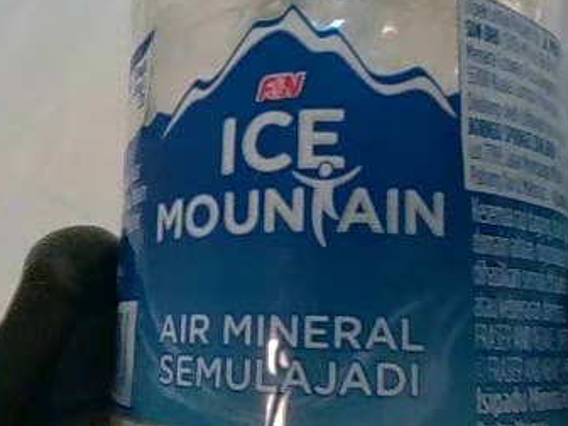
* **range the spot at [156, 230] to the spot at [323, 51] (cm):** 2.7
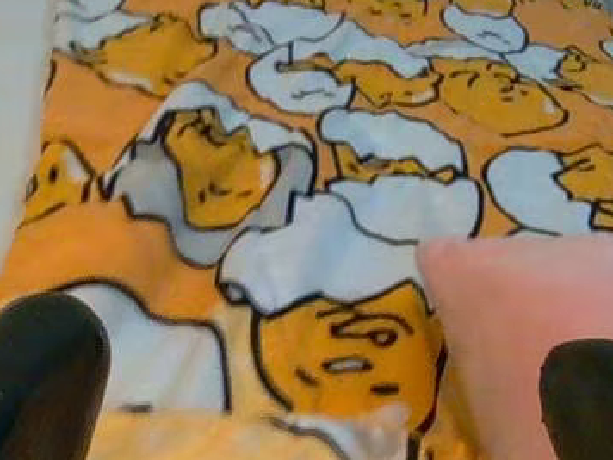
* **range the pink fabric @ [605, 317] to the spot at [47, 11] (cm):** 62.7
